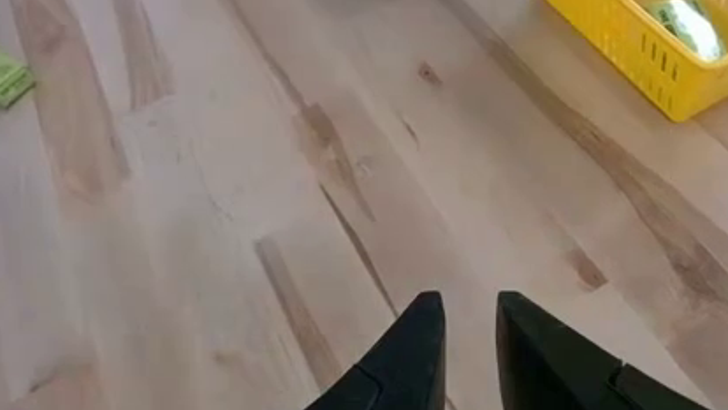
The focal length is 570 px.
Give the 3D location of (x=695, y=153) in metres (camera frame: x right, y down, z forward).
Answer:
(0.159, -0.025, 0.259)

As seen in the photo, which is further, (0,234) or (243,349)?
(0,234)

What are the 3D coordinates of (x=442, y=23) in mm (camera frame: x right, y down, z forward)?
(48, -108, 344)

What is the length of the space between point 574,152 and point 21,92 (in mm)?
348

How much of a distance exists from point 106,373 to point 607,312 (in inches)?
8.97

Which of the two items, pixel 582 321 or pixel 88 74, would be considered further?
pixel 88 74

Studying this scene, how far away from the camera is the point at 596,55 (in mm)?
304

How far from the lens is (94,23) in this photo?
1.383 ft

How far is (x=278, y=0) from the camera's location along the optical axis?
39.0 centimetres

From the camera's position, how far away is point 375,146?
307 millimetres

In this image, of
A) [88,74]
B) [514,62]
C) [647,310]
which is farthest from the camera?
[88,74]

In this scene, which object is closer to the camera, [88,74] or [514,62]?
[514,62]

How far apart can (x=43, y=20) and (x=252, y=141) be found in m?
0.220

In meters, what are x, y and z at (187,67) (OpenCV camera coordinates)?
(-0.109, -0.085, 0.375)

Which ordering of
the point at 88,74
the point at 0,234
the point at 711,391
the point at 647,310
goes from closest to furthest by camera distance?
1. the point at 711,391
2. the point at 647,310
3. the point at 0,234
4. the point at 88,74

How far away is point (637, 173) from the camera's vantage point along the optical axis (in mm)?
261

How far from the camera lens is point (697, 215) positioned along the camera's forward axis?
243 millimetres

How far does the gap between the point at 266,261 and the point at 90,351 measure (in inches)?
3.63

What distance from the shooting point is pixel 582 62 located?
30.4 cm

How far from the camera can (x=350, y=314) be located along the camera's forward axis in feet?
0.852

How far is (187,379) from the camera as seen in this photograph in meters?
0.263

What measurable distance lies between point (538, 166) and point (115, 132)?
24.8 cm

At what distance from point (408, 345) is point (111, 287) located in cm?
25.7
